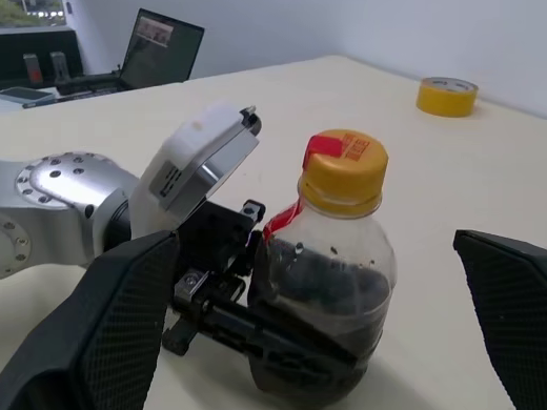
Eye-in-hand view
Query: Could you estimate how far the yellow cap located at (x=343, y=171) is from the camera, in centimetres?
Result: About 15.4 centimetres.
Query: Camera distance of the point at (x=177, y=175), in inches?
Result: About 6.5 inches.
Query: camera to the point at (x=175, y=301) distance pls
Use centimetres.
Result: About 21.2 centimetres.
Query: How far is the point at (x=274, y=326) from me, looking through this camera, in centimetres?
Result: About 20.0 centimetres.
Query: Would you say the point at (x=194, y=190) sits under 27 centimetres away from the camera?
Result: Yep.
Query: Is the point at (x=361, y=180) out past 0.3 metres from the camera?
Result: Nope.
